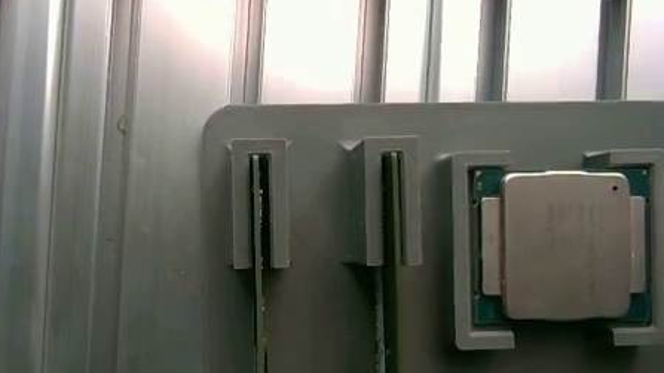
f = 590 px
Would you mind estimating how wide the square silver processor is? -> 1.5 inches
